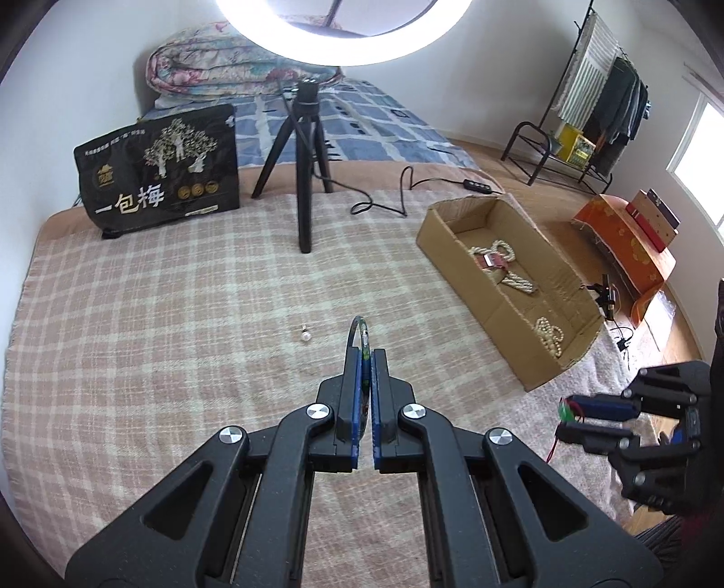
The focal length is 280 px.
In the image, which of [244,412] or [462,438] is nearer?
[462,438]

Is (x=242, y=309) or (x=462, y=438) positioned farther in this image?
(x=242, y=309)

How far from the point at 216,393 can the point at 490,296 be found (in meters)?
0.28

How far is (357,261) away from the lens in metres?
0.33

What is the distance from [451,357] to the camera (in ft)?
0.89

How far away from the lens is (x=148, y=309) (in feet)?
0.75

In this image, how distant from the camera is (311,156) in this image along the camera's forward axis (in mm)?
281

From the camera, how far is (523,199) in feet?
4.40

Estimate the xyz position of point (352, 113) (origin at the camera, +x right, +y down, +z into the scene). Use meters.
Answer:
(-0.034, -0.524, 0.732)

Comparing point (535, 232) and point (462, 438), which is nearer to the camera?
point (462, 438)

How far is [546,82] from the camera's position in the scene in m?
1.36

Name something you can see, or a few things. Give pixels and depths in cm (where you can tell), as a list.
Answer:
- thin dark ring (356, 324)
- tripod (304, 168): 28.5 cm
- plaid blanket (159, 317): 22.7 cm
- cardboard box (457, 217): 38.3 cm
- black bag (159, 165): 24.8 cm
- small pearl (307, 335): 25.1 cm

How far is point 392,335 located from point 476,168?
22.99 inches

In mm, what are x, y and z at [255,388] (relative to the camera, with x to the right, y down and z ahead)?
(-93, 88, 214)

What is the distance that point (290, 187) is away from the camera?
1.308ft

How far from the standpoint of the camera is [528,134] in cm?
159.8

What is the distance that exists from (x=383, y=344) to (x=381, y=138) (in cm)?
55.9

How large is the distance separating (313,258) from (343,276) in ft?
0.14
